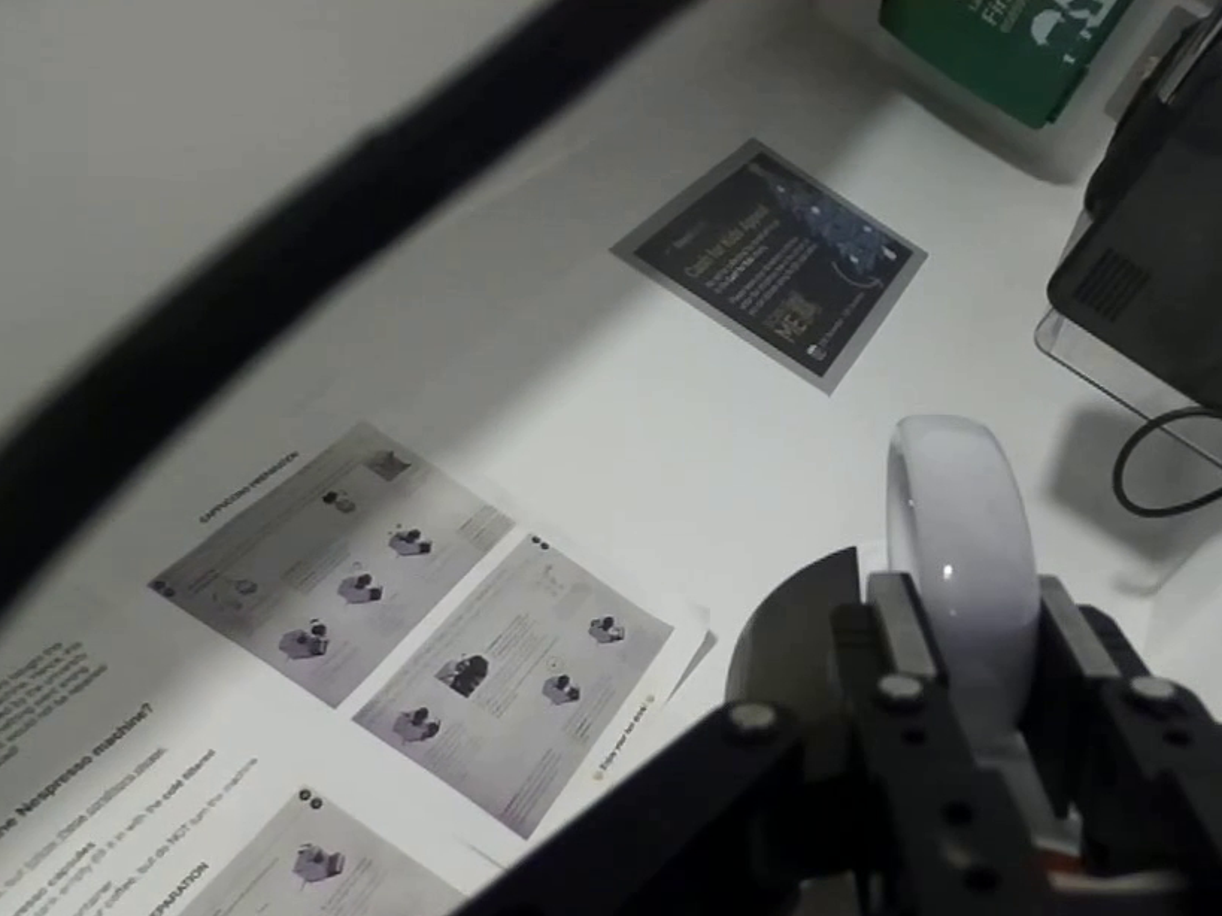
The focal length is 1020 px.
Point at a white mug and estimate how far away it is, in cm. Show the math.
Position in the image: (955, 512)
Edge pixels: (918, 589), (1036, 567)
Span in the image = √((1036 − 918)² + (589 − 567)²) = 120 px
True span ≈ 2.0 cm
Distance from the camera = focal length × true span / span in the image = 1020 × 2.0 / 120 = 17.0 cm
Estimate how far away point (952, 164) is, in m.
1.242
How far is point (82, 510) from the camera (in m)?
0.542
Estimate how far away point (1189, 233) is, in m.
0.666
